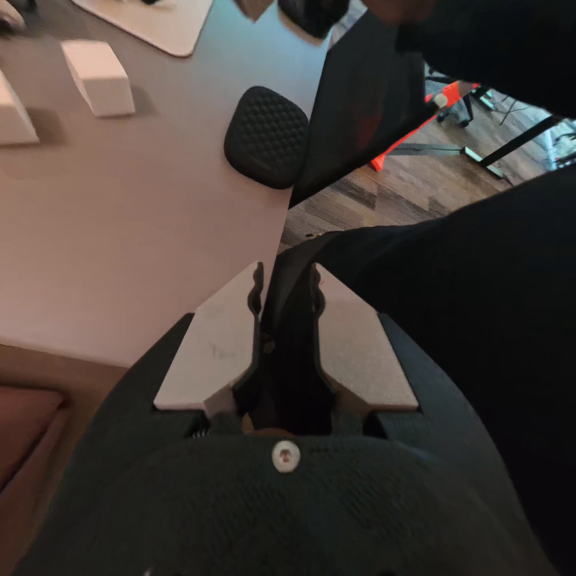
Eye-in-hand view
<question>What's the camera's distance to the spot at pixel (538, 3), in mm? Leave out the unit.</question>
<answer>191</answer>
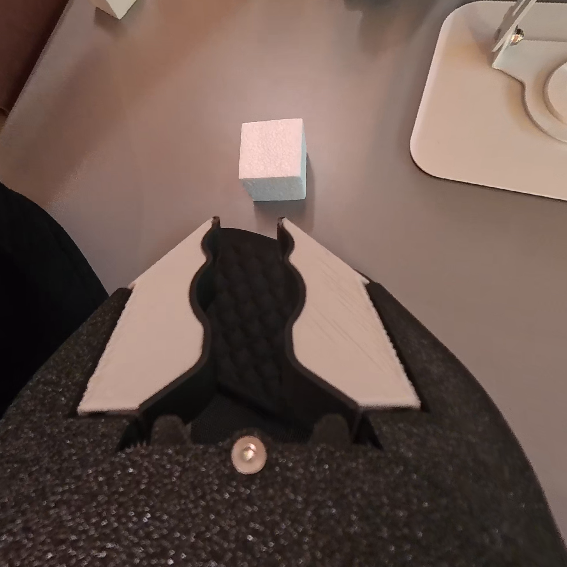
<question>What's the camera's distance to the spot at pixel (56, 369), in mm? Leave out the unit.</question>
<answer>67</answer>
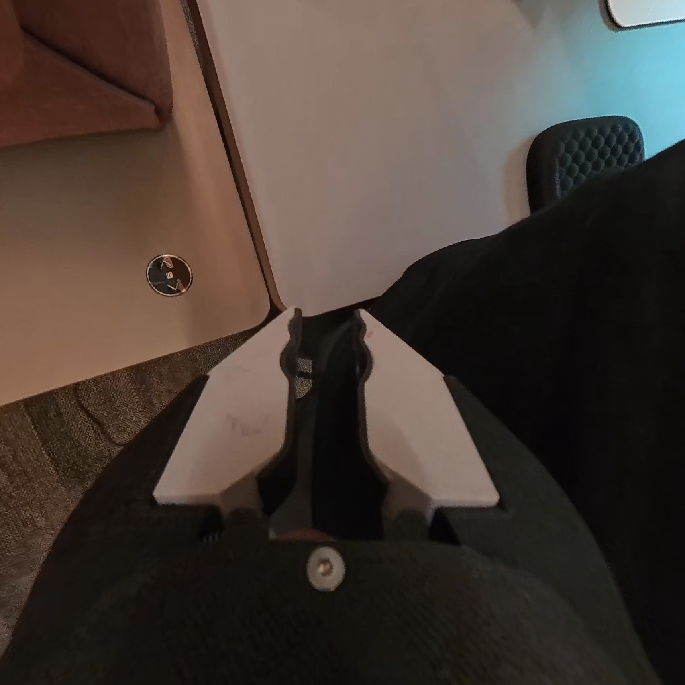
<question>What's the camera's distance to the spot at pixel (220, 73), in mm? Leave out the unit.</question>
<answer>231</answer>
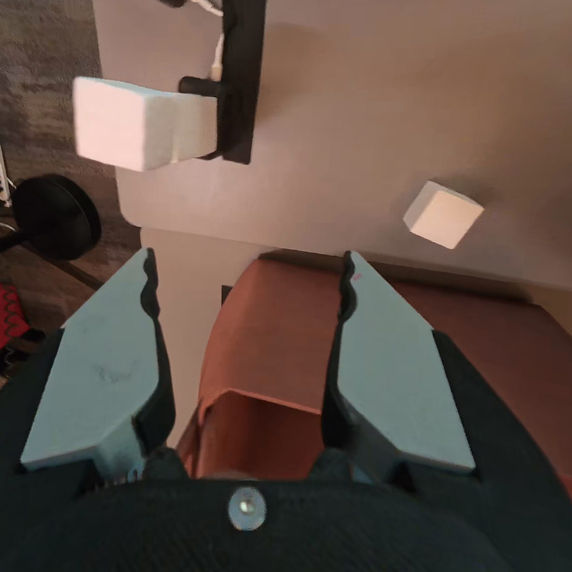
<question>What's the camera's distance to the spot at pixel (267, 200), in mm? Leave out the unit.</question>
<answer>420</answer>
